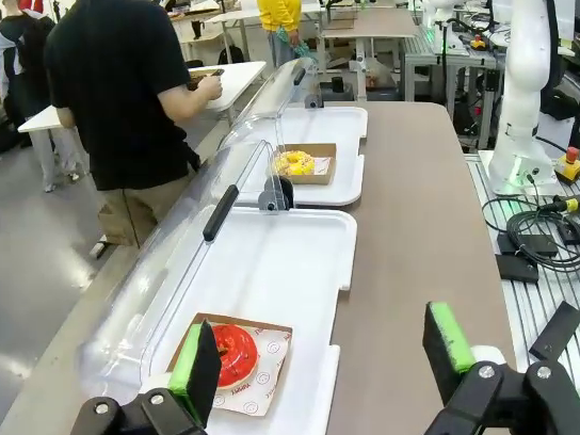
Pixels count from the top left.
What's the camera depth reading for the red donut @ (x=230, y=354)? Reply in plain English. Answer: From where the picture was taken, the red donut @ (x=230, y=354) is about 462 mm away.
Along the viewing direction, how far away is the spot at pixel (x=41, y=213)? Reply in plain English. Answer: The photo places the spot at pixel (x=41, y=213) at a depth of 2459 mm.
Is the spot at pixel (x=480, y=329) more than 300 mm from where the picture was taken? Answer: yep
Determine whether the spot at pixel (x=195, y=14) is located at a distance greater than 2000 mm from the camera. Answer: yep
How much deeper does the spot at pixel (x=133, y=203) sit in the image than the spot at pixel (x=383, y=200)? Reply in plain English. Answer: The spot at pixel (x=133, y=203) is farther from the camera than the spot at pixel (x=383, y=200) by 346 mm.
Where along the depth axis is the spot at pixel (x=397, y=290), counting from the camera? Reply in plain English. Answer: The spot at pixel (x=397, y=290) lies at roughly 567 mm from the camera.
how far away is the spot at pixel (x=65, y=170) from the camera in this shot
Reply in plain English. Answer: The depth of the spot at pixel (x=65, y=170) is 2657 mm.
